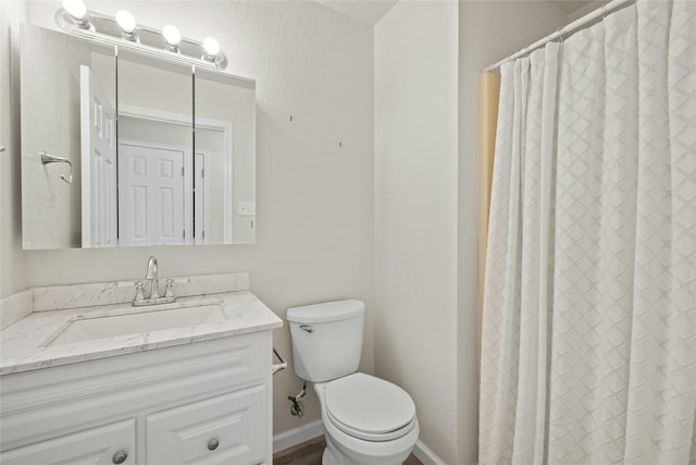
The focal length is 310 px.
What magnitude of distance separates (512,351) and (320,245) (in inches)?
42.1

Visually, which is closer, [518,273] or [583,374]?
[583,374]

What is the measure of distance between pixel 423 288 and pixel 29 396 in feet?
4.75

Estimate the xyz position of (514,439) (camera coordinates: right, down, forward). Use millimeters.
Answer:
(652, 807, 1214)

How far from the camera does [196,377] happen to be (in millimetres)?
1006

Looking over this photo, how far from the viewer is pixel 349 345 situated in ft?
5.40

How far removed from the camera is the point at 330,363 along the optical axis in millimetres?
1580

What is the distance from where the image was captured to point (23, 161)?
112cm

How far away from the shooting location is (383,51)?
1861 millimetres

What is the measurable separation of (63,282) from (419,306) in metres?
1.57

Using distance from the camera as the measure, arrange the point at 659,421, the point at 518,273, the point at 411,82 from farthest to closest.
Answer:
the point at 411,82
the point at 518,273
the point at 659,421

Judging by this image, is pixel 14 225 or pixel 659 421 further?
pixel 14 225

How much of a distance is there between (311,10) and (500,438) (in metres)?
2.31

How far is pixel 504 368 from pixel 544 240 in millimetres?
548

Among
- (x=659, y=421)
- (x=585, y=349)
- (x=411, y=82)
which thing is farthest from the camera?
(x=411, y=82)

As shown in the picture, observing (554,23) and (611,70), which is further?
(554,23)

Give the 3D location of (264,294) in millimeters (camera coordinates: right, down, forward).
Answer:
(-439, 327, 1639)

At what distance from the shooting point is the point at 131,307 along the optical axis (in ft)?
4.15

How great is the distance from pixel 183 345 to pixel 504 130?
1.44 m

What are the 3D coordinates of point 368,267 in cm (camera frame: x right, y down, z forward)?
(13, 22, 196)

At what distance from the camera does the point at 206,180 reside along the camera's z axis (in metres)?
1.47

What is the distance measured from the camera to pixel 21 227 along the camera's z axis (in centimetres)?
116

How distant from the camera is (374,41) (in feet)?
6.36
